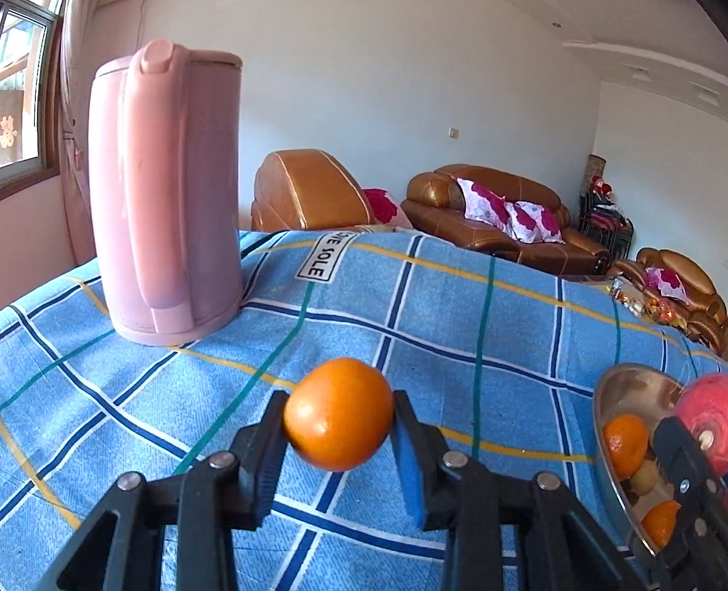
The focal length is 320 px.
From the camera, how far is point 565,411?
0.214m

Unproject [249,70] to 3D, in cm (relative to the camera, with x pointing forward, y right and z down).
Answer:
(169.3, -74.3, -157.9)

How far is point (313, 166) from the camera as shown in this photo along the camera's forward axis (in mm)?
1192

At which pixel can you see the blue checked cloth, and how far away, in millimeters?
(401,318), 273 millimeters

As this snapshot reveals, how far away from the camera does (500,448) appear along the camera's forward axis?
0.182 m

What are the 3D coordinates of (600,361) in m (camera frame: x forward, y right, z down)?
(0.242, 0.232, 0.058)

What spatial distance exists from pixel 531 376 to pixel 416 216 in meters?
2.218

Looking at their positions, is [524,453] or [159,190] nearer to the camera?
[159,190]

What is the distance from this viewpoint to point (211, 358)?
0.214 m

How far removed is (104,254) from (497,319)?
0.332 meters

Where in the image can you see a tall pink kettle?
(166,193)

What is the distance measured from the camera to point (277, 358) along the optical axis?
0.227m

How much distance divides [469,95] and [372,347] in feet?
9.777

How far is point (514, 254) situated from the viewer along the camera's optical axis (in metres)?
2.030

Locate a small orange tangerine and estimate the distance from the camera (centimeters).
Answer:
[338,413], 9.0 centimeters

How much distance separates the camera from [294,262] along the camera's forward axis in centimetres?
30.5

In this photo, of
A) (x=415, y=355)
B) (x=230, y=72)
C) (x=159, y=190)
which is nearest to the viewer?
(x=159, y=190)

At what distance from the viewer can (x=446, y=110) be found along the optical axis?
7.746ft

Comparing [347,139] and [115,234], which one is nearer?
[115,234]

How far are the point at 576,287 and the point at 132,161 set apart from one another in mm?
376

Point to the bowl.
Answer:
(630, 391)
